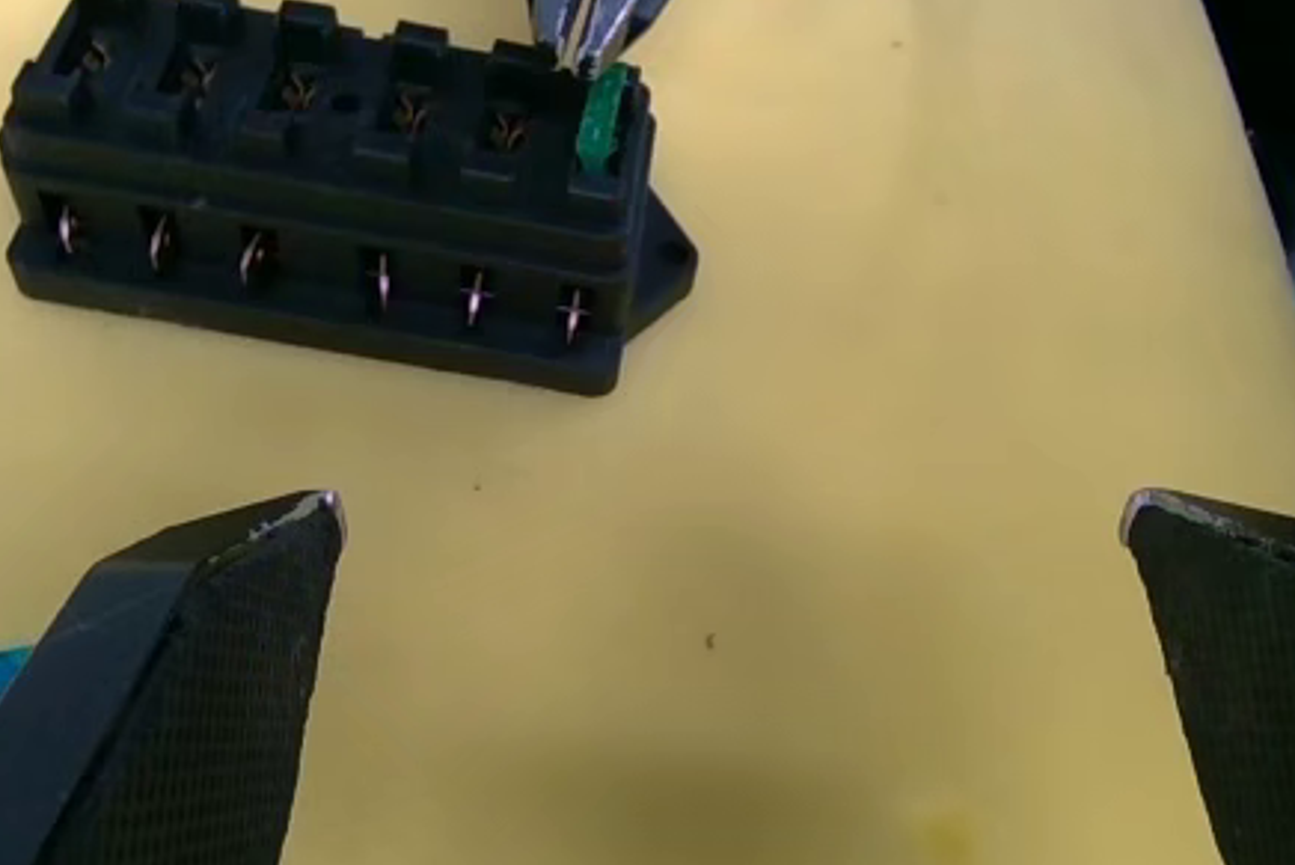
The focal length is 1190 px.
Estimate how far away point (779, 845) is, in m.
0.147
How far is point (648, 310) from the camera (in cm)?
19.0
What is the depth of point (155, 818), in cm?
6.7
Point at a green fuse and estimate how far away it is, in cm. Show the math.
Pixel: (598, 144)
Opposite edges: (591, 171), (610, 69)
Apparent size = sqrt((610 - 591)**2 + (171 - 69)**2) = 104 px
Real size ~ 1.5 cm
Depth = focal length * real size / apparent size = 1190 * 1.5 / 104 = 17.2 cm
